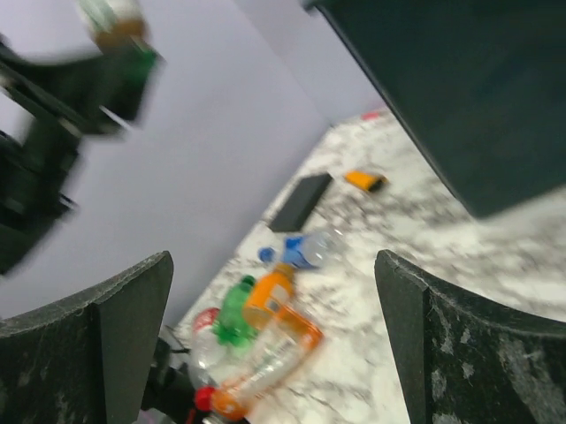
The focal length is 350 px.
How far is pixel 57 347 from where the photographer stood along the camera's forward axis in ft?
0.246

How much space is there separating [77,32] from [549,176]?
2.767 ft

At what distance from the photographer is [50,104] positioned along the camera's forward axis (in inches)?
11.80

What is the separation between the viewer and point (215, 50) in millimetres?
884

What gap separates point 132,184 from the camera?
78.1cm

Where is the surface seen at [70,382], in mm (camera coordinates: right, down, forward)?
(-50, 39, 80)

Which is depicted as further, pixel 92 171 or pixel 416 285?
pixel 92 171

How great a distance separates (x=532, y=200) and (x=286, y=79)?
0.756 meters

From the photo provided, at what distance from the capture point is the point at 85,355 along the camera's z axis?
0.086m

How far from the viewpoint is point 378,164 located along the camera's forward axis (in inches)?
28.24

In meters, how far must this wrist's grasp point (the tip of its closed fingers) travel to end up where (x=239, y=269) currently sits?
0.664

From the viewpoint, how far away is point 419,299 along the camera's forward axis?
99mm

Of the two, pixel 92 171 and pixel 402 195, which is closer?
pixel 402 195

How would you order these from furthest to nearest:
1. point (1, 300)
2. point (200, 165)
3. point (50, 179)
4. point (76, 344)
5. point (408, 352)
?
point (200, 165), point (1, 300), point (50, 179), point (408, 352), point (76, 344)

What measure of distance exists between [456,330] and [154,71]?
1.170ft

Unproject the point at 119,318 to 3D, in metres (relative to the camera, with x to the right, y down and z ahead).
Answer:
(-0.050, 0.031, 0.103)

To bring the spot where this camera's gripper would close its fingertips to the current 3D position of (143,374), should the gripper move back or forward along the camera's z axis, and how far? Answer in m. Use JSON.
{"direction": "back", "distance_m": 0.029}

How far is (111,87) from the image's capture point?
0.975 ft

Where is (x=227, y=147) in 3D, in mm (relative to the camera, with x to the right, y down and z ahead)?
(-152, -176, 905)

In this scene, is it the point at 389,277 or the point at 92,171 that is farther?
the point at 92,171

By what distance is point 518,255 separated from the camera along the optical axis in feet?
1.270

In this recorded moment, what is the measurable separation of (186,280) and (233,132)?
397mm

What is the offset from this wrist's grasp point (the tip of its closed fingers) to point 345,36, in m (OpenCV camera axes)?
(0.061, -0.184, 0.170)

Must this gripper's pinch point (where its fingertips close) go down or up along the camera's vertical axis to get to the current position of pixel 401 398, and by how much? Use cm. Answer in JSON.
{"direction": "down", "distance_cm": 17.5}

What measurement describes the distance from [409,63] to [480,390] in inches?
12.84

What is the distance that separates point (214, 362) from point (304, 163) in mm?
580

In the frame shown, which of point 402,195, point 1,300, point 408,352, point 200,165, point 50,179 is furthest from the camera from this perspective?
point 200,165
